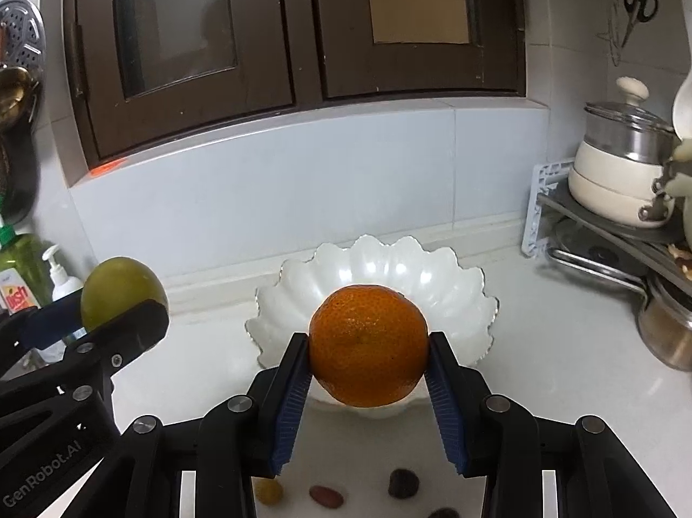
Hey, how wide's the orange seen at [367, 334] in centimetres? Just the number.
4.0
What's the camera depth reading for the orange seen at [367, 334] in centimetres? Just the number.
10.3
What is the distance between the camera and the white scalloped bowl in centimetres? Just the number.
42.0
